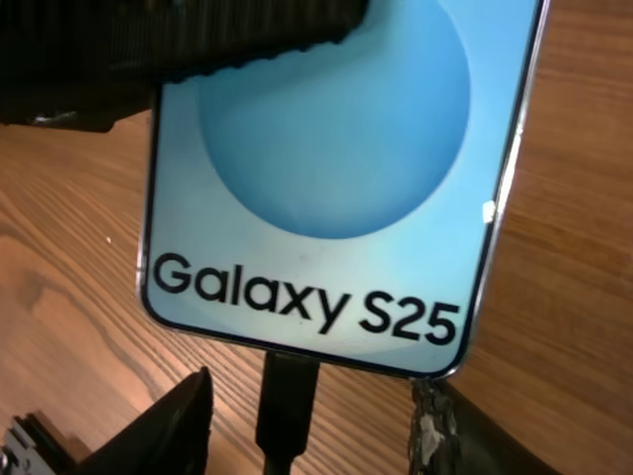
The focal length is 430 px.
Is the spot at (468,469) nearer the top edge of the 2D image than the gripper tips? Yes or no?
No
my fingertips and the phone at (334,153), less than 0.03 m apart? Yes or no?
No
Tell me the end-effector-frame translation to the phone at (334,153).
Right: 0.004 m / up: 0.052 m / forward: 0.007 m
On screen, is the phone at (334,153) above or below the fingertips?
Above
